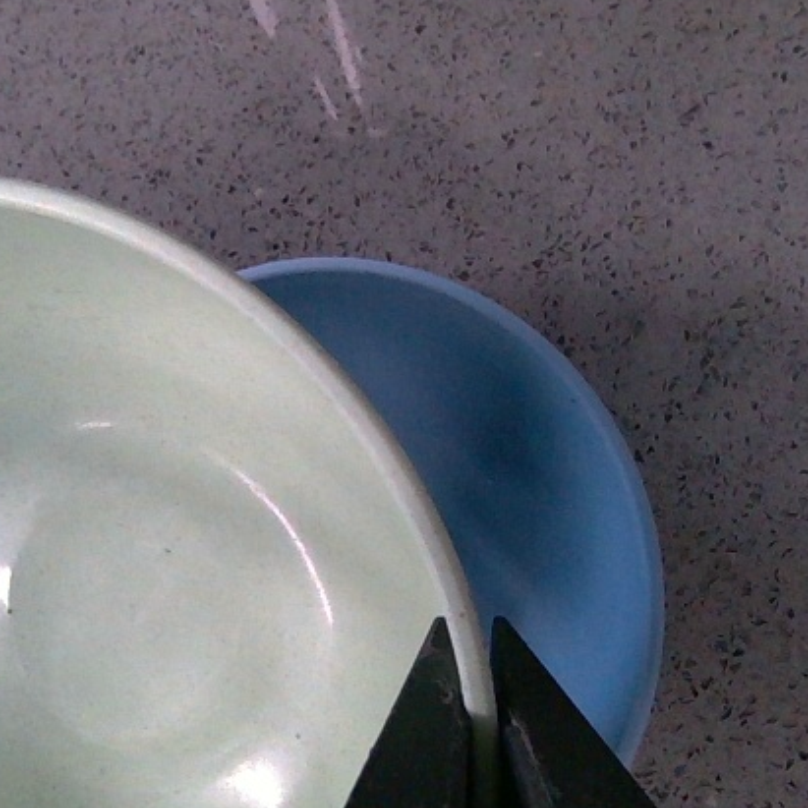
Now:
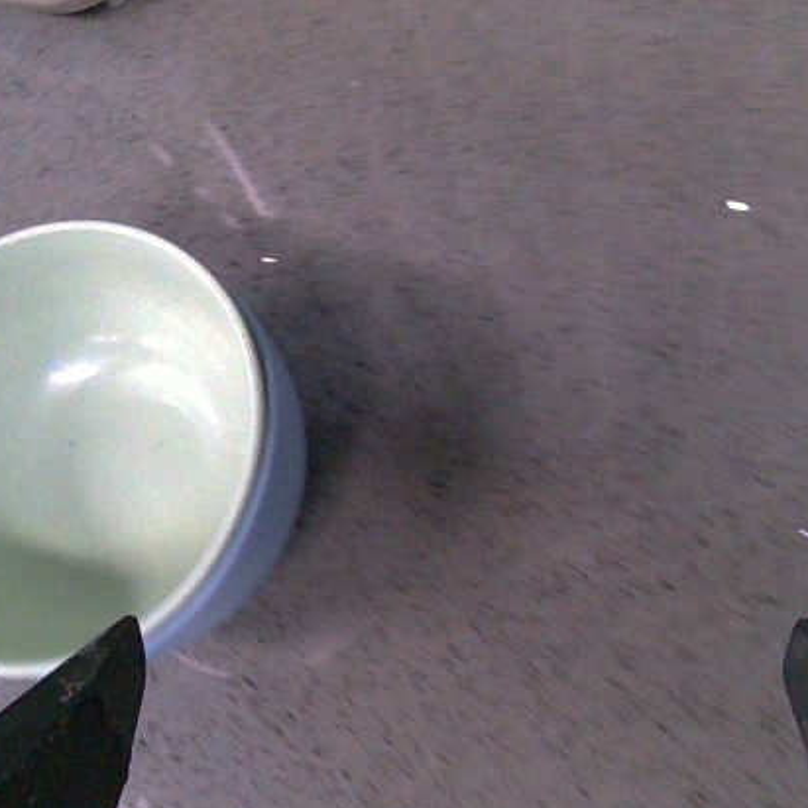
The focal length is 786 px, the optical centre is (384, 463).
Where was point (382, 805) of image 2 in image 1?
out of view
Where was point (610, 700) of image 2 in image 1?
out of view
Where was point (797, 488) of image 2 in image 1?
out of view
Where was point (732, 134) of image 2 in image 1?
out of view
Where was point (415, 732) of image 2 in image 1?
out of view
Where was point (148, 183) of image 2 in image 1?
[262, 94]
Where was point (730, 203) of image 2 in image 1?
out of view
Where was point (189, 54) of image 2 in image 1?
out of view
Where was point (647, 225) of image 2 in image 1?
out of view
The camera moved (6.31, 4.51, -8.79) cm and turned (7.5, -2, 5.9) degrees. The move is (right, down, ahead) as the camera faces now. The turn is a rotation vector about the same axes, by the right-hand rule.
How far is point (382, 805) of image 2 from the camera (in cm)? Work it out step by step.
Same point in image 1: out of view, so can't triangulate
Depth by eye ≈ 24.2 cm
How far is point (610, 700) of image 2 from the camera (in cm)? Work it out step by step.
Same point in image 1: out of view, so can't triangulate
Depth by eye ≈ 23.1 cm
